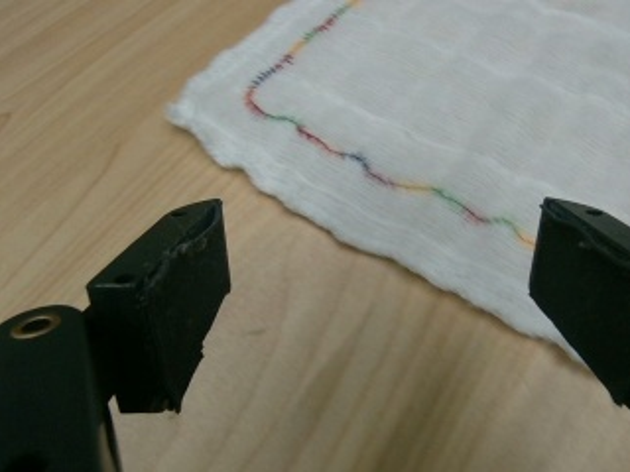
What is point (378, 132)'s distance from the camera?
0.17 metres

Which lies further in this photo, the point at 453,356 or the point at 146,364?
the point at 453,356

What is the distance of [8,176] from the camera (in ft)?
0.63

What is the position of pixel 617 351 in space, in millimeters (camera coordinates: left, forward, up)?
(-54, 71, -21)

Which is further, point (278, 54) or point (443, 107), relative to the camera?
point (278, 54)

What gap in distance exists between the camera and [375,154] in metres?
0.17

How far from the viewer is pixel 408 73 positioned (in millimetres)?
187

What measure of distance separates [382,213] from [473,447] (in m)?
0.08

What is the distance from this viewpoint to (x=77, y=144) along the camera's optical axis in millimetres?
196

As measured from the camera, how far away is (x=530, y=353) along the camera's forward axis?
125mm

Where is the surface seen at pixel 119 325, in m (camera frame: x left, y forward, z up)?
(0.030, 0.069, -0.014)

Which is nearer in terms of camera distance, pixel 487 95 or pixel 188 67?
pixel 487 95

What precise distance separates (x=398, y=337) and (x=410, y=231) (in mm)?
39

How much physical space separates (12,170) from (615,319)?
22.4cm

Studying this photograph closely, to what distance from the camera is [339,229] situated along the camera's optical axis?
15.5 cm

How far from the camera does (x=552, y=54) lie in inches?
7.13

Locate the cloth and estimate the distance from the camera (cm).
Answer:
[548,118], 16.5 cm

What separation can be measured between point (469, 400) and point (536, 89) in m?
0.13
